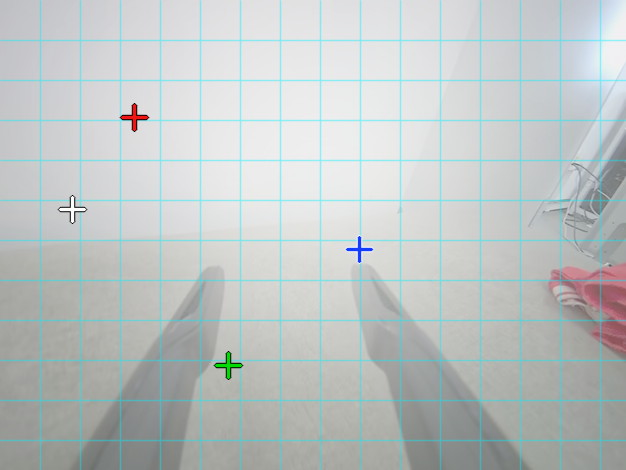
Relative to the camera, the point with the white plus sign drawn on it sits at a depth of 0.375 m.
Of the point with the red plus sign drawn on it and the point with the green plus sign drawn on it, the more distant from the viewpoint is the point with the red plus sign drawn on it.
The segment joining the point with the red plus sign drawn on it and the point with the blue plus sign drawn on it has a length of 0.304 m.
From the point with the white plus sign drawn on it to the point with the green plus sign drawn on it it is 0.329 m.
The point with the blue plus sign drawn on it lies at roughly 0.339 m from the camera.
